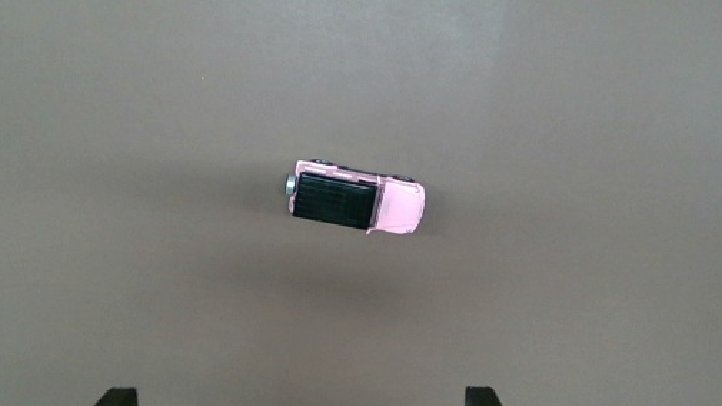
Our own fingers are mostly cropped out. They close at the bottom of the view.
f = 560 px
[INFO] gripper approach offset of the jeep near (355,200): 0.34 m
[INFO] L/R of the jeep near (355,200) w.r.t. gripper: Right
